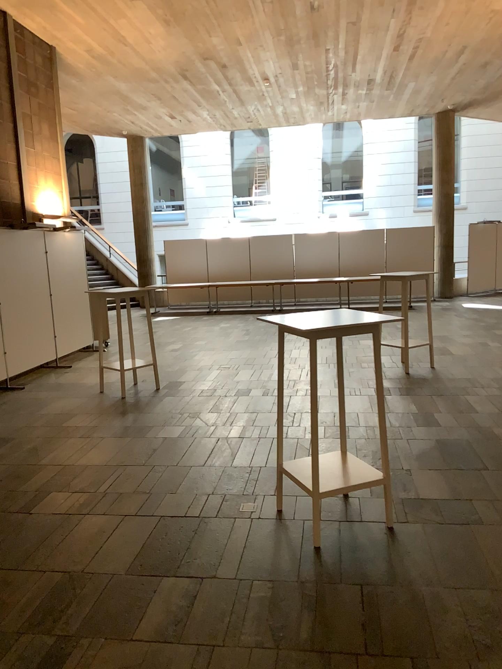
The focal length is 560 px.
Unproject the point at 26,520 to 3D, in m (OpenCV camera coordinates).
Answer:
(-1.34, 1.15, 3.33)

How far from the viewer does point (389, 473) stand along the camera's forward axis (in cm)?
376

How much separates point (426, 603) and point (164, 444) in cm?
258

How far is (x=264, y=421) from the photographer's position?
4973 millimetres

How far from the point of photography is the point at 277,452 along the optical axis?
128 inches

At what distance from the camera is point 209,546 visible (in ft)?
9.78

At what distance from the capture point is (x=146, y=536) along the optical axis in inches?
122

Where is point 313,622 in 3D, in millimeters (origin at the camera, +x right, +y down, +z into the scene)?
(268, 1239, 2340)

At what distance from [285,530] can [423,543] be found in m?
0.74

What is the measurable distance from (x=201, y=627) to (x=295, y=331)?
144 centimetres

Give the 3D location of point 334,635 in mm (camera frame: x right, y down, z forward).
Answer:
(344, 1249, 2258)

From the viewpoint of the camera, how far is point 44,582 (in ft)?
8.85

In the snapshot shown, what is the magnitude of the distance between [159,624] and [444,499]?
73.5 inches

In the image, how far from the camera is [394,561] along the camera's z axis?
2.75m

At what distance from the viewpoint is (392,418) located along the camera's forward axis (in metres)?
4.93

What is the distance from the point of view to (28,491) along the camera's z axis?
3723 mm
